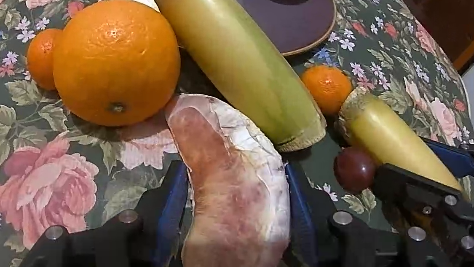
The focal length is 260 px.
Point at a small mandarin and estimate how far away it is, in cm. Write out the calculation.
Location: (325, 87)
Edges: (316, 64), (342, 105)
Size in the image = √((342 - 316)² + (105 - 64)²) = 49 px
Real size ≈ 2.9 cm
Distance from the camera = focal length · real size / size in the image = 260 · 2.9 / 49 = 15.4 cm
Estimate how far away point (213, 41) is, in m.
0.117
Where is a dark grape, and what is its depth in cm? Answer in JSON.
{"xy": [355, 168], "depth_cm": 12.4}
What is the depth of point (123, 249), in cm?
6.0
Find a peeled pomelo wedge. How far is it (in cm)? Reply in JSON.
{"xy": [237, 202], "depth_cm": 9.9}
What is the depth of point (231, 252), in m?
0.089
